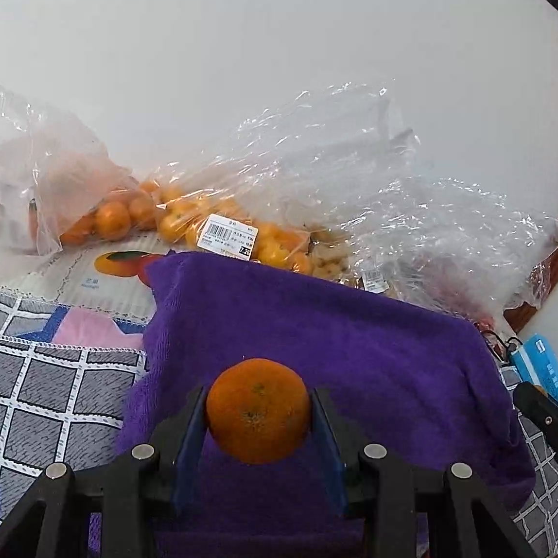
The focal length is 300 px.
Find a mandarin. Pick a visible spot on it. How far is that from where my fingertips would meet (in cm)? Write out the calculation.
Where the fingertips would meet: at (257, 397), depth ~ 13.1 cm
Mandarin: at (257, 409), depth ~ 10.1 cm
Forward = object depth - fingertip depth = 10.1 - 13.1 = -3.0 cm
Right of the fingertips ~ 0.0 cm
Down from the fingertips ~ -0.3 cm
Distance = sqrt(forward**2 + right**2 + down**2) = sqrt((-3.0)**2 + 0.0**2 + (-0.3)**2) = 3.0 cm
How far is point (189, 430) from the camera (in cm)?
8.8
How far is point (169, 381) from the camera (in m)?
0.157
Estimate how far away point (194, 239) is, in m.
0.283
